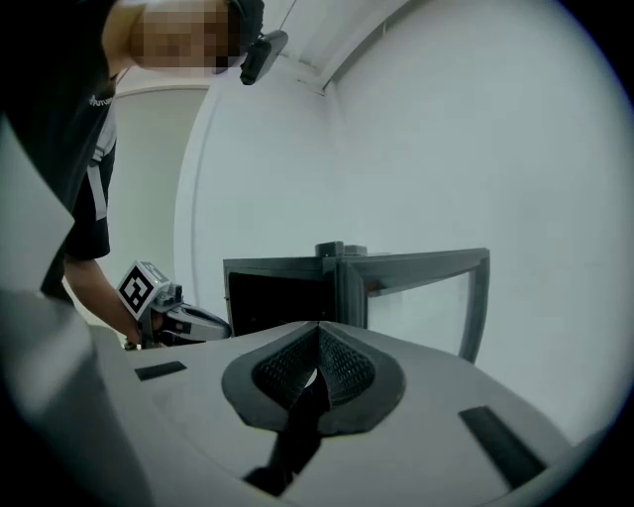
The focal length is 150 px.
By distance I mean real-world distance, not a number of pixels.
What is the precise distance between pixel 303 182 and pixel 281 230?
364mm

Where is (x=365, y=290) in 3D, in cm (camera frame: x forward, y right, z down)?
(12.1, 4.0, 3.3)

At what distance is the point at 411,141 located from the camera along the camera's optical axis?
0.589 metres

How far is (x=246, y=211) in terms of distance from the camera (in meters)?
0.765

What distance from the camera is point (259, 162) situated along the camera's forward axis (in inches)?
31.72

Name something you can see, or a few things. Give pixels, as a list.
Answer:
- fridge (276, 292)

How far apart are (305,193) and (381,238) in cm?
55.7

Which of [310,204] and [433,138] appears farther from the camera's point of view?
[310,204]

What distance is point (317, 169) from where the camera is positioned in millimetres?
1003

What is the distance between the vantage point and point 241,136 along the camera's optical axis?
748mm

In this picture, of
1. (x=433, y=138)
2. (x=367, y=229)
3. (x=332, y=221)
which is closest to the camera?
(x=433, y=138)

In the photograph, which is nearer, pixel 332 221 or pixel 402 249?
pixel 402 249

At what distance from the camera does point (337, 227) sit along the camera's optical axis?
105.4 centimetres

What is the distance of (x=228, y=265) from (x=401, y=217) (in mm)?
778

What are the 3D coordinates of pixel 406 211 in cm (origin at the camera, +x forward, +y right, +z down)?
(67.8, 44.6, -20.2)

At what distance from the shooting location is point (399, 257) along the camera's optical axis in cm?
13.3

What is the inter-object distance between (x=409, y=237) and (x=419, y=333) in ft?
1.642

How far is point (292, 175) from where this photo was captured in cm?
91.0
